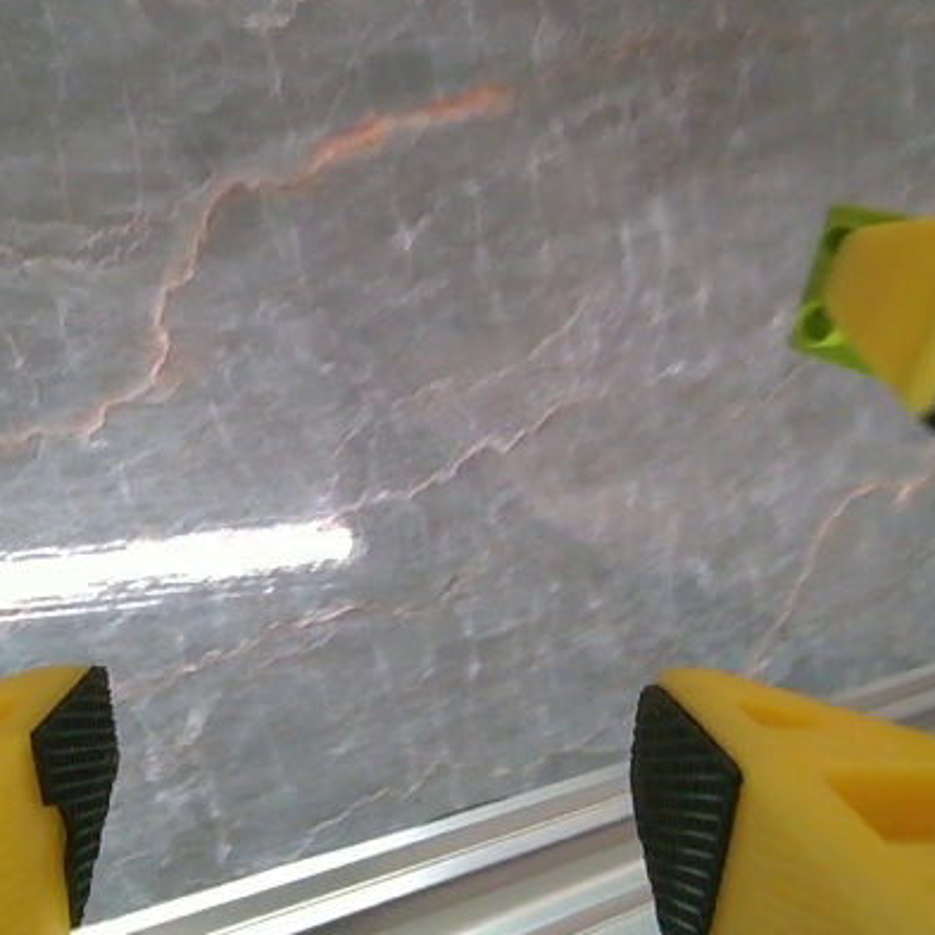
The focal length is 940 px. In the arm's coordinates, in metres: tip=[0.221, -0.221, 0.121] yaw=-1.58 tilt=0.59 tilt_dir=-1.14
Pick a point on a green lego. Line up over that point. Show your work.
Green lego: at (814, 334)
Going straight down, the gripper lands at: (90, 442)
Gap right in the image ~ 0.133 m
Gap up in the image ~ 0.018 m
Image right, in the arm's axes = (cos(yaw), sin(yaw)) = (cos(-1.58), sin(-1.58)) = (-0.009, -1.000)
Image up, in the arm's axes = (-sin(yaw), cos(yaw)) = (1.000, -0.009)
Move = gap right * image right + gap up * image up = 0.133 * (-0.009, -1.000) + 0.018 * (1.000, -0.009) = (0.017, -0.133) m
Goal = tip + move = (0.221, -0.221) + (0.017, -0.133) = (0.238, -0.354) m
Length of the move = sqrt(0.017**2 + (-0.133)**2) = 0.134 m
Lined up before the move (within 0.02 m)? 0.134 >= 0.02, so no
